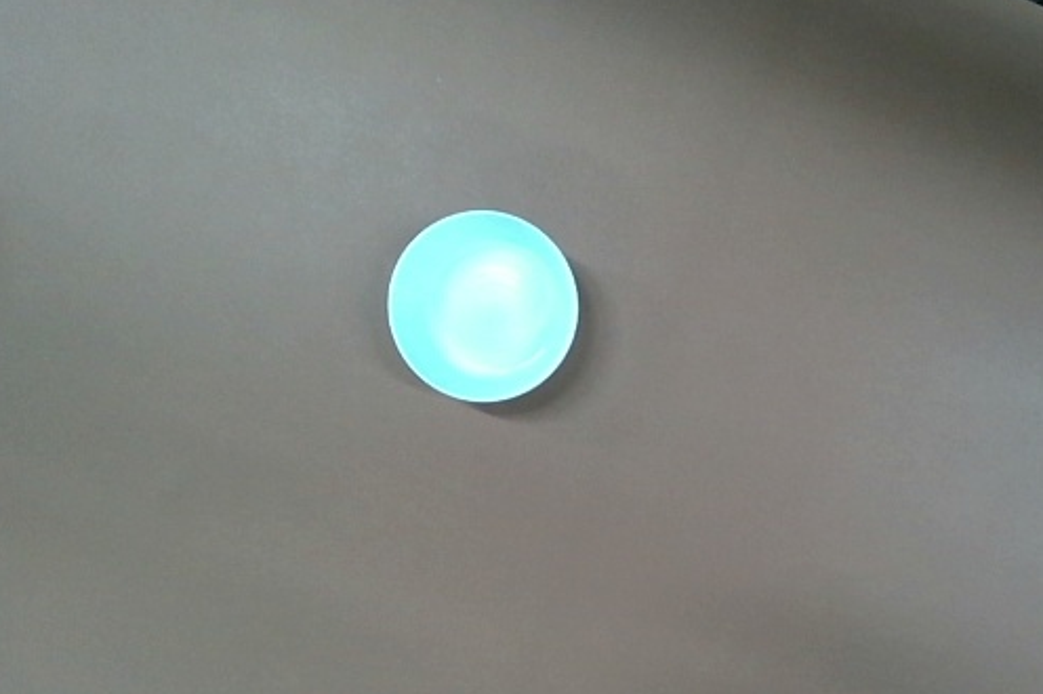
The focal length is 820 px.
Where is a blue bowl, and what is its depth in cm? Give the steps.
Location: (480, 305)
Endpoints: (482, 211), (482, 402)
Span in pixels = 402 - 211 = 191 px
Physical span ≈ 12.4 cm
Distance = focal length · physical span / span in pixels = 820 · 12.4 / 191 = 53.2 cm
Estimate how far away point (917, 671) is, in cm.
57.7
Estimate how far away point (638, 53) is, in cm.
54.3
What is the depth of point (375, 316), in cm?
55.5
